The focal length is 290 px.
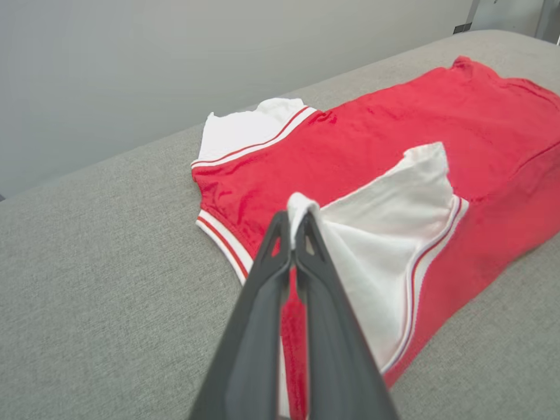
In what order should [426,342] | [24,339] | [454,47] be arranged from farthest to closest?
[454,47], [24,339], [426,342]

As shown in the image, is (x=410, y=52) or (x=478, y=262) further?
(x=410, y=52)

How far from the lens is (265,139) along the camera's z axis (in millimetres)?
326

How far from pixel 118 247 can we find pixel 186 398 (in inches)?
5.54

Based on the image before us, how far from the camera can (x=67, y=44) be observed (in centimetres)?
42.6

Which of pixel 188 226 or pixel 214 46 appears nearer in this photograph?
pixel 188 226

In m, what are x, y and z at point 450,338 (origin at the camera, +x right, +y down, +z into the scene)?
(0.114, 0.086, 0.190)

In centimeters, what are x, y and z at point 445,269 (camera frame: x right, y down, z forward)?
(12.2, 4.4, 20.9)

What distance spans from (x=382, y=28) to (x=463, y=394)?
712 mm

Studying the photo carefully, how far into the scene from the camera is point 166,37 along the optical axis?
475 millimetres

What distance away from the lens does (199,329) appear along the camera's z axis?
0.202 meters

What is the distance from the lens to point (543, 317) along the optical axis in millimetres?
194

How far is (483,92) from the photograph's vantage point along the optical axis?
1.159ft

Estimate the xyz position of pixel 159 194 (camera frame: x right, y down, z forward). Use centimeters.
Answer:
(-12.3, -1.6, 29.1)

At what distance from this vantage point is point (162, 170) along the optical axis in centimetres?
31.9

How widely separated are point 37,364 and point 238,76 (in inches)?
21.47

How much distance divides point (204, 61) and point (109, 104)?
0.629ft

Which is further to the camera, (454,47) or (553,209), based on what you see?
(454,47)

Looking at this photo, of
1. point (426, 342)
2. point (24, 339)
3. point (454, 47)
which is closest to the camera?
point (426, 342)

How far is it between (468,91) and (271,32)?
1.217ft

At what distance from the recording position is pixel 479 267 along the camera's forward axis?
21.2 cm

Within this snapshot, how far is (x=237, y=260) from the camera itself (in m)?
0.229

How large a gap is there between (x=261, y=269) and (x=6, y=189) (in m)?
0.715
